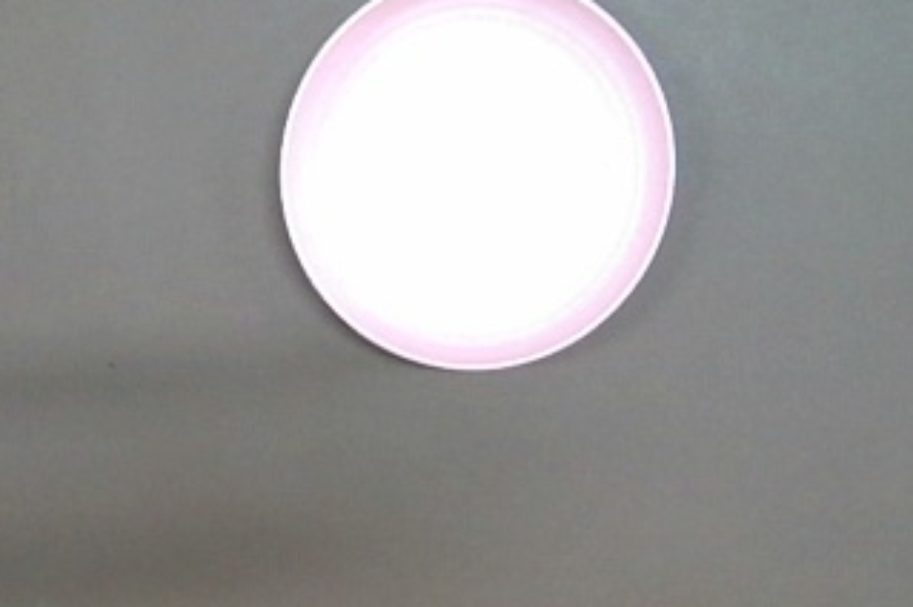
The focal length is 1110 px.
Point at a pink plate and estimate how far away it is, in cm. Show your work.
Location: (476, 138)
Edges: (281, 168), (674, 168)
Apparent size = 674 - 281 = 393 px
Physical size ~ 19.7 cm
Distance = focal length * physical size / apparent size = 1110 * 19.7 / 393 = 55.6 cm
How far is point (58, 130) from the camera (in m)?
0.579
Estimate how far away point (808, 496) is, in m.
0.606
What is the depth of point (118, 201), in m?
0.587
